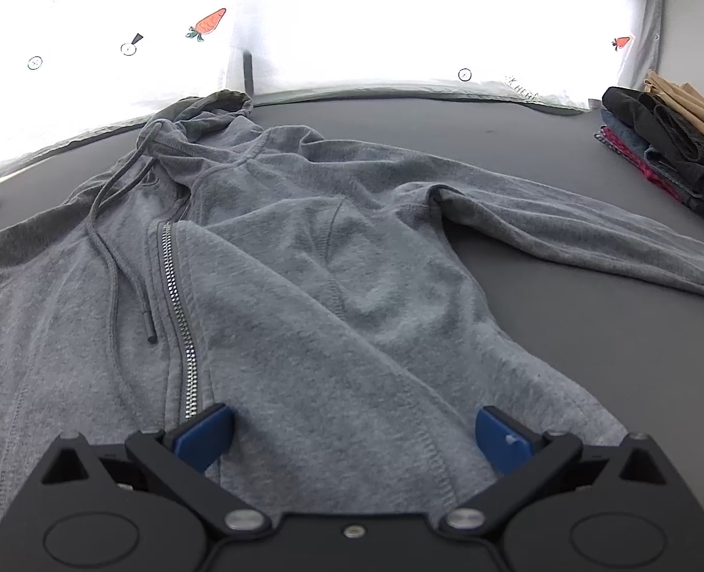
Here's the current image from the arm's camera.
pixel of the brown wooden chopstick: No brown wooden chopstick visible
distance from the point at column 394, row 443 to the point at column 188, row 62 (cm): 60
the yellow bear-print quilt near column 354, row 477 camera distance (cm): Yellow bear-print quilt not visible
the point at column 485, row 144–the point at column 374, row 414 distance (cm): 39
